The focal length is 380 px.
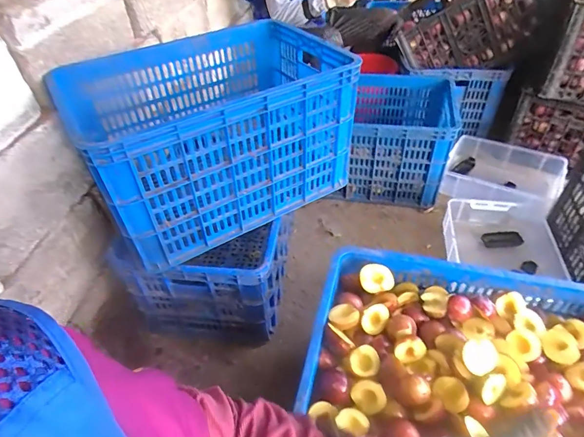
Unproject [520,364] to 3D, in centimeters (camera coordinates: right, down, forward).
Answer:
(36.8, 23.5, 60.7)

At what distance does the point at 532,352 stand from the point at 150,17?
1.146 meters

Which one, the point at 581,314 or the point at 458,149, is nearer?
the point at 581,314

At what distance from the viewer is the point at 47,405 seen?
0.156 m

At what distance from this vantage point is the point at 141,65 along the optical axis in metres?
0.816

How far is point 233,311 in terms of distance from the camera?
886mm

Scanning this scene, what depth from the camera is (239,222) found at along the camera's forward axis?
0.820m

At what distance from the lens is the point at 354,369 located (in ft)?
1.996

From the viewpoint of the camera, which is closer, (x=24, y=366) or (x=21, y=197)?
(x=24, y=366)

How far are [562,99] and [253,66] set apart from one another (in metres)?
1.011

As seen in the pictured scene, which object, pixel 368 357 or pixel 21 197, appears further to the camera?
pixel 21 197

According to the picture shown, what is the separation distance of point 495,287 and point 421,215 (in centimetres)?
65.7

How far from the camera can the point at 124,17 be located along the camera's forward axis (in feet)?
2.871

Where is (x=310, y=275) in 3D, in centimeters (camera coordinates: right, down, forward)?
(5.3, 16.6, 109.5)

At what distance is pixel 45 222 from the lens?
0.742 meters

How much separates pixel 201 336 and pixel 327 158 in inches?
22.08

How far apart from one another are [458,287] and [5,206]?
0.854m

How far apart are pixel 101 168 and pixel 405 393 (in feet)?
1.873

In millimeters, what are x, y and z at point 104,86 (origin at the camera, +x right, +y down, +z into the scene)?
(-390, -275, 783)

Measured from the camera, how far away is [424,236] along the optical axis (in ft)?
4.644

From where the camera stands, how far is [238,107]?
25.41 inches

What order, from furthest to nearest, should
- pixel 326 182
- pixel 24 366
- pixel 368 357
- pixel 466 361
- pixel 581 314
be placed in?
pixel 326 182
pixel 581 314
pixel 368 357
pixel 466 361
pixel 24 366

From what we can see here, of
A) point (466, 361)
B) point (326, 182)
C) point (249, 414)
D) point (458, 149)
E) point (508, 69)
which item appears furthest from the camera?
point (458, 149)
